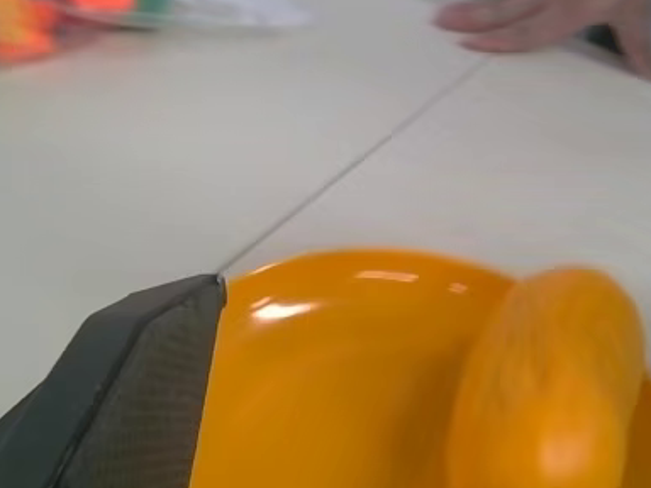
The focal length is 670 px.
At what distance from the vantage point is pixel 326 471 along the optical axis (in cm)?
20.7

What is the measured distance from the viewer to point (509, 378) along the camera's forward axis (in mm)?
185

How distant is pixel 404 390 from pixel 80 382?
0.18 m

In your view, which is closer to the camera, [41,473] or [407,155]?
[41,473]

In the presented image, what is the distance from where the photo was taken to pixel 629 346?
0.20m

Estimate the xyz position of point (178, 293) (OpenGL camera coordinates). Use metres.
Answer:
(-0.019, -0.006, -0.089)

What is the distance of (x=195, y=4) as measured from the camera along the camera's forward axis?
44.7 centimetres

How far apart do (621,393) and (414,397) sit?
73 millimetres

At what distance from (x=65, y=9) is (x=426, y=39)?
0.832ft

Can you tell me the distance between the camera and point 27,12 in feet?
1.27

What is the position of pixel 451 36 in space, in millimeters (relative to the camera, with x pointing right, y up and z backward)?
(100, 164, -522)

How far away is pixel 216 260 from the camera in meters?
0.29

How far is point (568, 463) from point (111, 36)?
1.271 feet

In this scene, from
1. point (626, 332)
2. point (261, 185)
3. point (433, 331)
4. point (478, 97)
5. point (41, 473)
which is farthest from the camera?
point (478, 97)

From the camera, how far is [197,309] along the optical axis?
0.09m

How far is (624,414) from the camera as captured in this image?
18.1 centimetres

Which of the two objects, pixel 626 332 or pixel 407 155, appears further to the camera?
pixel 407 155

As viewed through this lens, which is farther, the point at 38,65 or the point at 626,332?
the point at 38,65

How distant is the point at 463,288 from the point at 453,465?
99 mm

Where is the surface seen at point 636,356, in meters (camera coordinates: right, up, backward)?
(0.098, -0.036, -0.202)

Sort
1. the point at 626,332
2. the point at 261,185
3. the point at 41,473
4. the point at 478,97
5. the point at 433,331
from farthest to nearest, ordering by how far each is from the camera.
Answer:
1. the point at 478,97
2. the point at 261,185
3. the point at 433,331
4. the point at 626,332
5. the point at 41,473

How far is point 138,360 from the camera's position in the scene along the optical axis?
0.07 meters

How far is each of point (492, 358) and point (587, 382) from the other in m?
0.03
